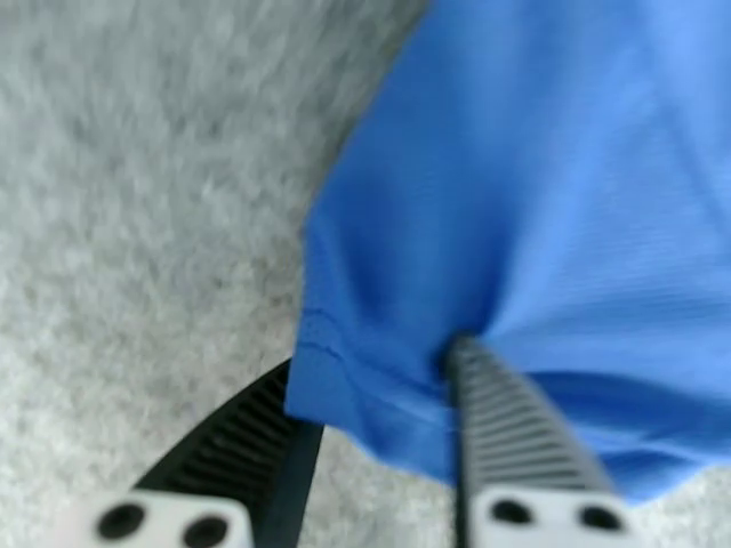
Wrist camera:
Question: Which is farther from the spot the photo was taken from, point (632, 435) or point (544, 413)?
1: point (632, 435) 2: point (544, 413)
Answer: 1

Question: In this image, which is closer: point (95, 192) or point (541, 477)?
1: point (541, 477) 2: point (95, 192)
Answer: 1

Question: Tell me which of point (247, 400) and point (545, 492) sits nearer to the lens.
1: point (545, 492) 2: point (247, 400)
Answer: 1

Question: Could you work out the distance between point (541, 477) and point (632, 435)?
1: 0.02 metres 2: 0.03 metres 3: 0.05 metres 4: 0.04 metres
Answer: 3

